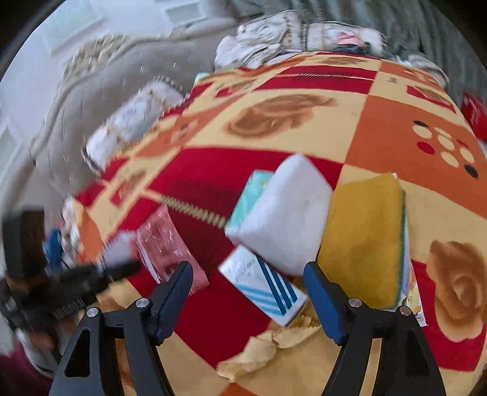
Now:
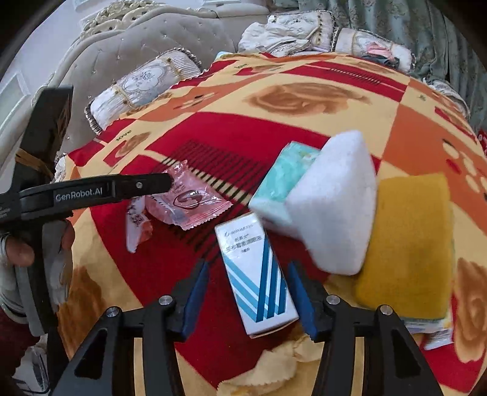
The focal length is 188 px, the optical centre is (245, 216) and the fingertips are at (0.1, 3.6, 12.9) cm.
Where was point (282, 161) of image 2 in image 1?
[246, 192]
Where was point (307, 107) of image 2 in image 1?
[276, 126]
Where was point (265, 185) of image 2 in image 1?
[235, 214]
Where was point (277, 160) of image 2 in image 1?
[244, 190]
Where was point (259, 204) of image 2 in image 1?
[232, 230]
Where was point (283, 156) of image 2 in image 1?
[248, 186]
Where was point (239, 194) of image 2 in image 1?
[222, 220]
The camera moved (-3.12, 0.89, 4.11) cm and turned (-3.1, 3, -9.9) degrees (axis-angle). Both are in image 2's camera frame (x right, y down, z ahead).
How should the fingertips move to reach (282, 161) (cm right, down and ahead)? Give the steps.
In image 1: (246, 192)
Lens distortion: small
Corrected for the turn = (246, 192) rotated by (3.1, -3, 9.9) degrees = (241, 181)
Disparity in x = 241 - 282 = -41 px
Pixels from centre = 241 - 245 = -4 px
Depth = (focal length * move right - pixels from centre * move ahead) / disparity = (188 * (-3.12) - (-4) * 4.11) / (-41) = (-586.56 - (-16.44)) / (-41) = -570.12 / (-41) = 13.9 cm
Right of the camera ≈ 2.9 cm
Down from the camera ≈ -4.2 cm
From the fingertips = (right, down, depth) - fingertips = (2.9, -4.2, 13.9) - (0.1, 3.6, 12.9) = (2.8, -7.8, 1.0) cm
Between the fingers? no
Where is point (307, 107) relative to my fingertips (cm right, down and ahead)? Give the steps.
In image 1: (276, 126)
Lens distortion: too large to triangulate
Depth by eye ≈ 24.3 cm
Right of the camera ≈ 9.7 cm
Down from the camera ≈ -16.7 cm
From the fingertips = (right, down, depth) - fingertips = (9.7, -16.7, 24.3) - (0.1, 3.6, 12.9) = (9.6, -20.3, 11.4) cm
Between the fingers? no
